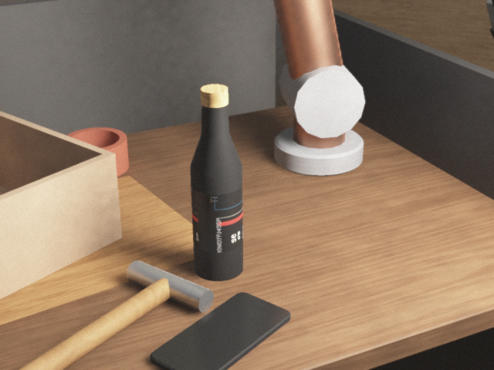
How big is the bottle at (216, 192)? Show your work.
Physical size ≈ 23.5 cm
Edge pixels: (214, 84), (218, 280)
Apparent size = √((218 − 214)² + (280 − 84)²) = 196 px
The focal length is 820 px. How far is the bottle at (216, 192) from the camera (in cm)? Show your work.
Distance from the camera = focal length × physical size ÷ apparent size = 820 × 23.5 ÷ 196 = 98.3 cm
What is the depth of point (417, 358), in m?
1.434
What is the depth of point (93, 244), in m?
1.042
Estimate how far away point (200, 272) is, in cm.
98.7
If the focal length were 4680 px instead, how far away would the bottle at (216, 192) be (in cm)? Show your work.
Distance from the camera = focal length × physical size ÷ apparent size = 4680 × 23.5 ÷ 196 = 561.1 cm
